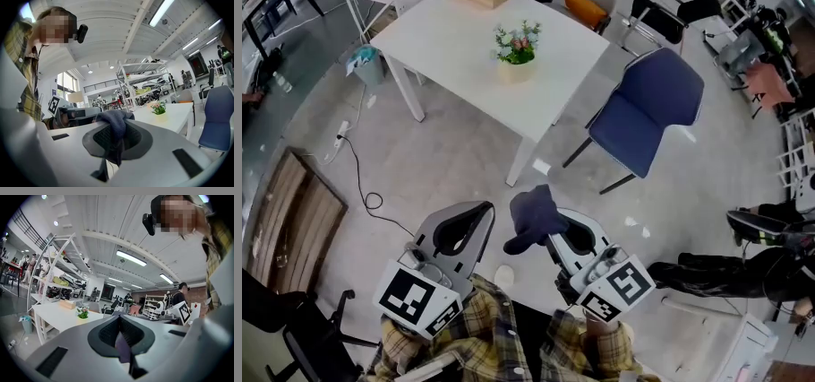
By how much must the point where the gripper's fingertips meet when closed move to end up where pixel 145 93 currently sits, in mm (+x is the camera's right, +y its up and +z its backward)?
(659, -10, -1183)

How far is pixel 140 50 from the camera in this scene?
2245 mm

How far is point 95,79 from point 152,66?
686.0cm

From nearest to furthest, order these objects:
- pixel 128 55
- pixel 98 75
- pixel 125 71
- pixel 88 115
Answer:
pixel 88 115 → pixel 125 71 → pixel 128 55 → pixel 98 75

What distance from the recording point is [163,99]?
1.418 metres

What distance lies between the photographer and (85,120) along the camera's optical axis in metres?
0.154

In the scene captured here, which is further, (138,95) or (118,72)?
(118,72)

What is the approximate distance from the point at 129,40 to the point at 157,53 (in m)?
2.054

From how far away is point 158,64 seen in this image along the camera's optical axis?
5.758 ft

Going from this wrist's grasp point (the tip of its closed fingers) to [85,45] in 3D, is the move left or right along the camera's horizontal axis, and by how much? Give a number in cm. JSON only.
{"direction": "left", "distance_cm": 107.8}

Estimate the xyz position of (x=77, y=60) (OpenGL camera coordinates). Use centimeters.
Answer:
(-156.1, 117.5, -166.7)

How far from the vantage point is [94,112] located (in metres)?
0.165

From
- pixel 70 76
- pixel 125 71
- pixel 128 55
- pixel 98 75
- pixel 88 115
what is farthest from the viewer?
pixel 98 75

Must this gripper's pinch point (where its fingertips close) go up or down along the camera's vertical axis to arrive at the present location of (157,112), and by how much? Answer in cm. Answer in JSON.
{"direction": "down", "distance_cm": 14.4}

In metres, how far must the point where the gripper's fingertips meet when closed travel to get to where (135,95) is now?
1.227

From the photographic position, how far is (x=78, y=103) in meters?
2.826

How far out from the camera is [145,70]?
2071mm

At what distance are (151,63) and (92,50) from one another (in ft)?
7.075

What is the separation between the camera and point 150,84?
1.519 metres

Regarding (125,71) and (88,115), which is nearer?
(88,115)

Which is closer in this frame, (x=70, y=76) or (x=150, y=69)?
(x=150, y=69)

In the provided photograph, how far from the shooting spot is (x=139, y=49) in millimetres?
2186

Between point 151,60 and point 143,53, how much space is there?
1.855 feet

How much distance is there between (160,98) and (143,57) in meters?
2.144

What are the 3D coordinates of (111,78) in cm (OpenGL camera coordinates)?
(-95.2, 178.5, -752.6)

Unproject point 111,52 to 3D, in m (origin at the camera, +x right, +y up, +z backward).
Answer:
(-0.292, 1.582, -1.952)

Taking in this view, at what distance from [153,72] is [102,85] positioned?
6436mm
